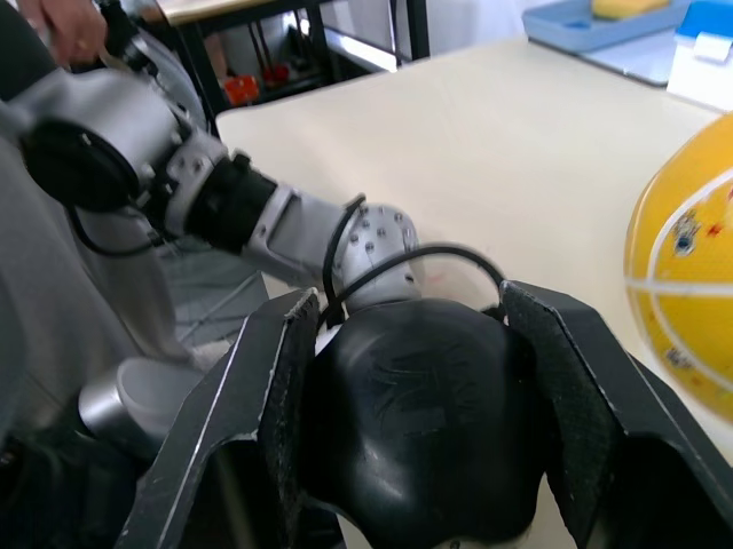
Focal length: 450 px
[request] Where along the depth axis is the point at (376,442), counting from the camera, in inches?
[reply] 2.7 in
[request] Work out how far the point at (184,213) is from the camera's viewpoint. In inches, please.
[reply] 10.5 in
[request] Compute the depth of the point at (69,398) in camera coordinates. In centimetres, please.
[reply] 41.9 cm
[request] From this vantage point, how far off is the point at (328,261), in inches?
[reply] 10.6 in
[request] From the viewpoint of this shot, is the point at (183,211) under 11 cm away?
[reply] no
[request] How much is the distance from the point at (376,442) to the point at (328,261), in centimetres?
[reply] 20.4 cm
